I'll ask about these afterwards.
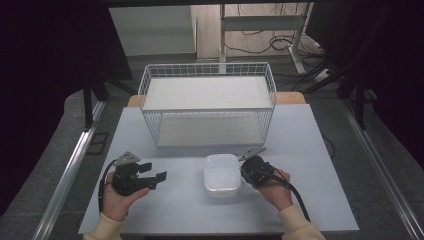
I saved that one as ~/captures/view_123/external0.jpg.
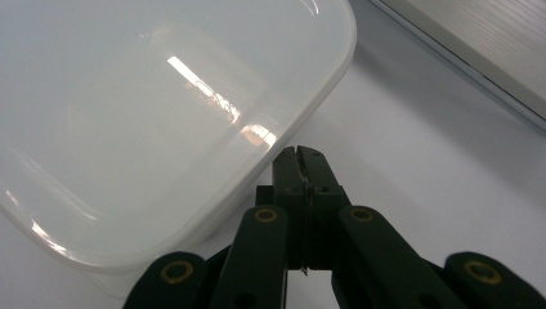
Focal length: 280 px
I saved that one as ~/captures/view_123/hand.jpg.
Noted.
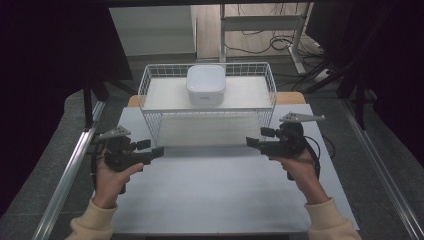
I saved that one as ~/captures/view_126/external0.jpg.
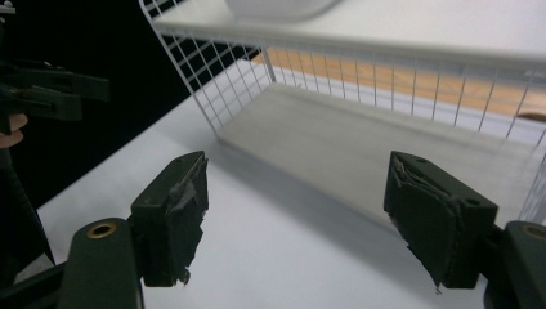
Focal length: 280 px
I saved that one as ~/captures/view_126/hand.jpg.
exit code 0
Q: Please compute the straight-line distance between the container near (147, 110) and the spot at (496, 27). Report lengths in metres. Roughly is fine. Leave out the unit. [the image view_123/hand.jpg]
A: 0.20
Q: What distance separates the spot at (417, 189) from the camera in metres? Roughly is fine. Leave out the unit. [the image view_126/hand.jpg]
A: 0.08
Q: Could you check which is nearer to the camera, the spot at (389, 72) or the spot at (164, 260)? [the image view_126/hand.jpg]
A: spot at (164, 260)
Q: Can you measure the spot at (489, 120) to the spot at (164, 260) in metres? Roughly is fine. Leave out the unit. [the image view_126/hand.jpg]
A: 0.39
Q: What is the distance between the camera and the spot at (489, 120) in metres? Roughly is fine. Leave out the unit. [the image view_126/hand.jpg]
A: 0.33
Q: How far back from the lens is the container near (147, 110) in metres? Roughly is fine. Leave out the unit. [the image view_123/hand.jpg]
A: 0.15
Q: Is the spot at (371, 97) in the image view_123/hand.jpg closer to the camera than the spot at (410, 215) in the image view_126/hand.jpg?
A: no
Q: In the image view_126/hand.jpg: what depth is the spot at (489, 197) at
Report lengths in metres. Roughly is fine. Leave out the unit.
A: 0.26
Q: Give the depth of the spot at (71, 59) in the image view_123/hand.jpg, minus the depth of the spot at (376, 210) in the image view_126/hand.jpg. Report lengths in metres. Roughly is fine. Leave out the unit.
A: -0.13
